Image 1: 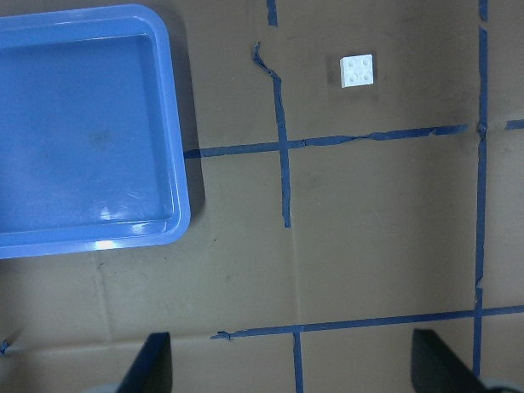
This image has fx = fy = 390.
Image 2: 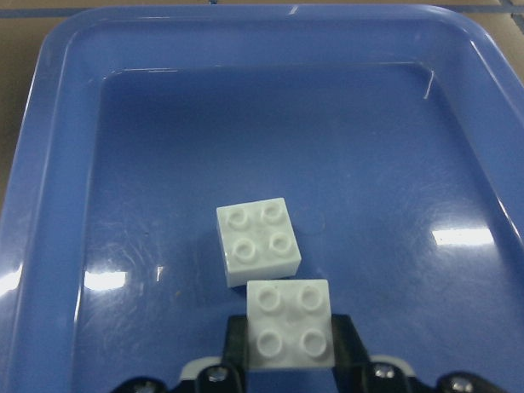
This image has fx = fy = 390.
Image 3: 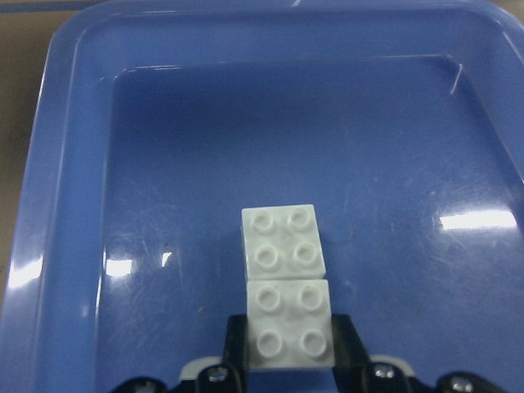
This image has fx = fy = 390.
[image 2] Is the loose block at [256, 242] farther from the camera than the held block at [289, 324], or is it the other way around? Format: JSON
{"answer": "loose block"}
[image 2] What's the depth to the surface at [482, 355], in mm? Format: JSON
{"answer_mm": 172}
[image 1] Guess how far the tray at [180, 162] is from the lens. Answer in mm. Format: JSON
{"answer_mm": 450}
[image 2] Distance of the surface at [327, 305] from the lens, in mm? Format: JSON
{"answer_mm": 148}
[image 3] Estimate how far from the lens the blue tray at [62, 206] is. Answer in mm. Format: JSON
{"answer_mm": 168}
